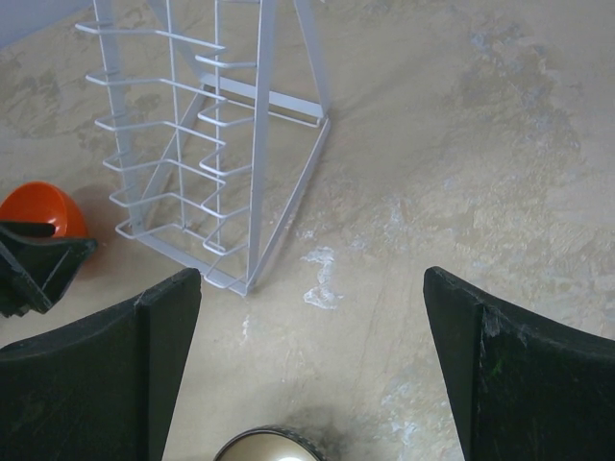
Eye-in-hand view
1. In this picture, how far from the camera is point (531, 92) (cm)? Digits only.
33.0
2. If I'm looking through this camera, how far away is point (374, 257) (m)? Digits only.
0.346
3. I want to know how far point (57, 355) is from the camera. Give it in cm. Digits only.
7.3
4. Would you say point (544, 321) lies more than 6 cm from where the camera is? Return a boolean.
true
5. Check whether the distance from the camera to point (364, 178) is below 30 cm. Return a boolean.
false
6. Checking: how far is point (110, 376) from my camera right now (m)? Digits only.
0.089
